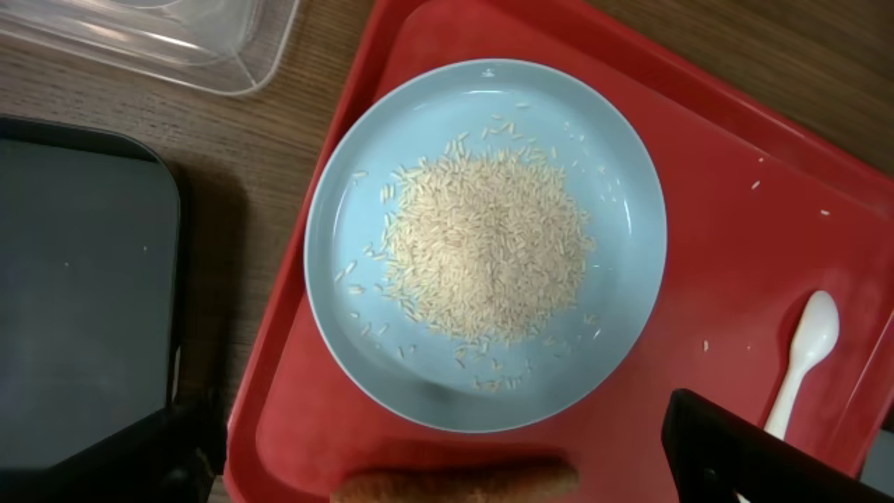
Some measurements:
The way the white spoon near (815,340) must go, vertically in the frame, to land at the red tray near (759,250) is up.
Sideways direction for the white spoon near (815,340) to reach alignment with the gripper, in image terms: left.
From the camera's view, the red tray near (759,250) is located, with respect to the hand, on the right.
